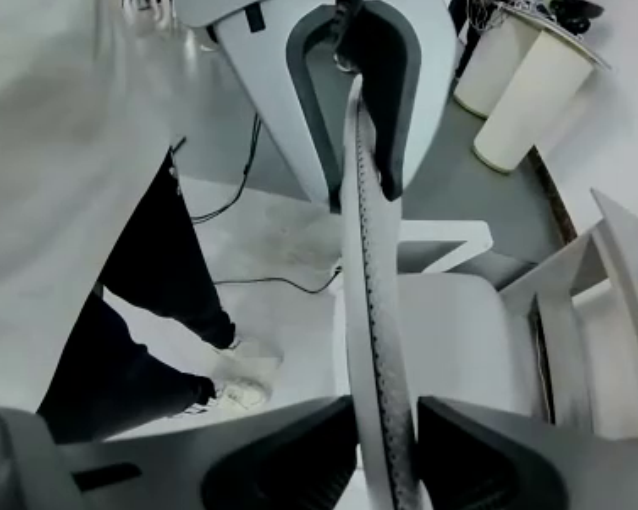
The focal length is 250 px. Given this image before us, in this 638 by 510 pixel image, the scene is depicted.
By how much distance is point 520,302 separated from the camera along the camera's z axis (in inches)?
35.61

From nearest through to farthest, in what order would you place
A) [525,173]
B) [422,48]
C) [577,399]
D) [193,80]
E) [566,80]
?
[422,48] < [577,399] < [566,80] < [525,173] < [193,80]

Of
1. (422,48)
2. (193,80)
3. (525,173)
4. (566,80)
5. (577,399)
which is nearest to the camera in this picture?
(422,48)

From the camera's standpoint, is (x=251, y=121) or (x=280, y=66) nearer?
(x=280, y=66)

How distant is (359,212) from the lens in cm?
10.9

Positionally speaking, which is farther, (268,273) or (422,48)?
(268,273)

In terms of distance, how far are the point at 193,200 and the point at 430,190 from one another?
1026 millimetres

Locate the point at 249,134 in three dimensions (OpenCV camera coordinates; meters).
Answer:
(-0.334, -0.548, 1.153)

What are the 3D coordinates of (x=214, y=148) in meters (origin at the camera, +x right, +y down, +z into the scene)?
(-0.471, -0.462, 1.097)

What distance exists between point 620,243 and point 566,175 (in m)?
0.992

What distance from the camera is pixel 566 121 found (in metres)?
1.001

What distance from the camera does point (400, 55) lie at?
0.094 m

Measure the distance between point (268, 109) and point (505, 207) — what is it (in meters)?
1.341

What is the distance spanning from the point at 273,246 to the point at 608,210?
1206 millimetres

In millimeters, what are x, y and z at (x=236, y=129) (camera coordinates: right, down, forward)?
(-406, -584, 1170)

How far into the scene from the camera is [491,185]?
111.9 centimetres

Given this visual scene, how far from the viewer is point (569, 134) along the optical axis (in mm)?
970

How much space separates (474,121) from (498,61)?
44.3cm

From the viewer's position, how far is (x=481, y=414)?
63 mm

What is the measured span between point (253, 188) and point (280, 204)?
0.124 m

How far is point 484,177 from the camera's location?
1.153m

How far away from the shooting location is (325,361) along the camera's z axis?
90.3cm

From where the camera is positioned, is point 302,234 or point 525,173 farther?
point 525,173
